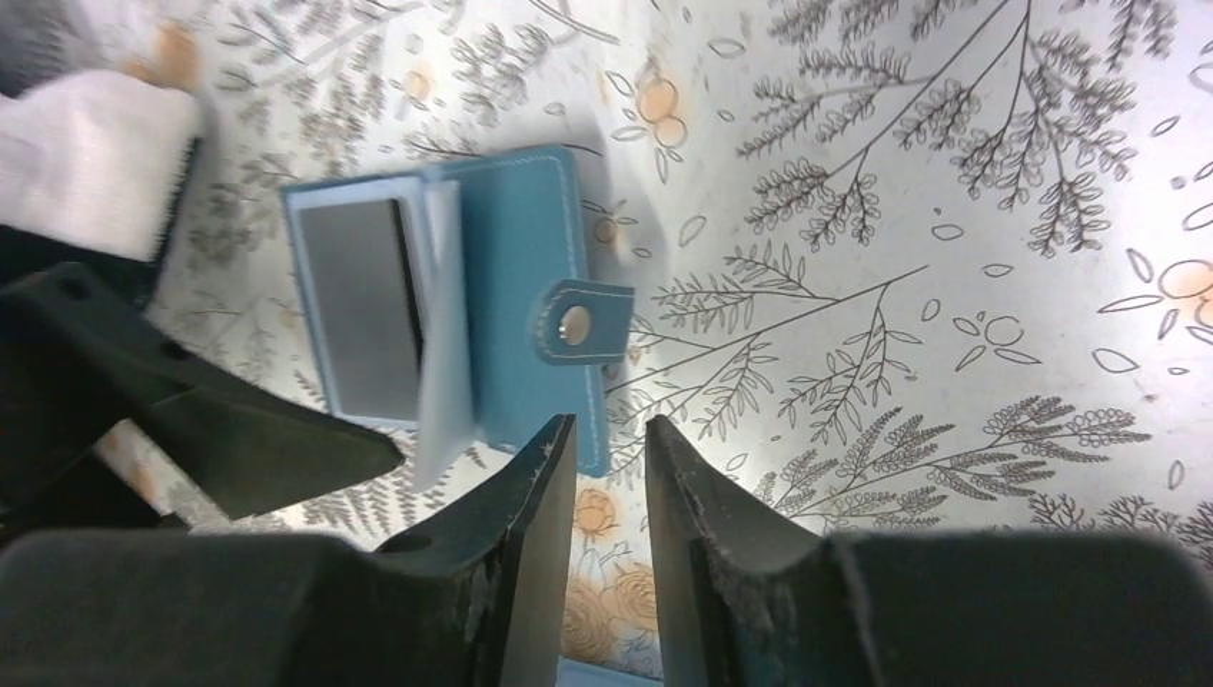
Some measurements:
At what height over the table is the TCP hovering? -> 5.9cm.
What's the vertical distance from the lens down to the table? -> 18.0cm.
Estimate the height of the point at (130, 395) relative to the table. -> 9.0cm.
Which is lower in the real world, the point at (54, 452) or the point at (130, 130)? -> The point at (130, 130).
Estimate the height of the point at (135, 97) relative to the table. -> 3.0cm.
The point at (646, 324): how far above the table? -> 0.0cm.
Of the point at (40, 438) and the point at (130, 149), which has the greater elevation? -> The point at (40, 438).
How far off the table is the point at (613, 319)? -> 3.0cm.
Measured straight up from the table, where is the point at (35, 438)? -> 11.3cm.
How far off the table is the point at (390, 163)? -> 0.0cm.
